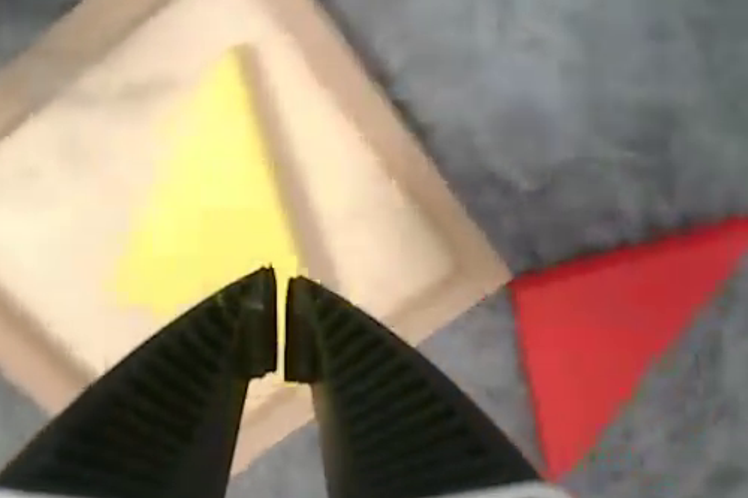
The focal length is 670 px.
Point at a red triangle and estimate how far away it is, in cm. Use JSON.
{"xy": [612, 313], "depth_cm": 18.4}
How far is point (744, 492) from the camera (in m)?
0.214
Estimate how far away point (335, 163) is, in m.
0.173
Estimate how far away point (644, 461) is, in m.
0.209
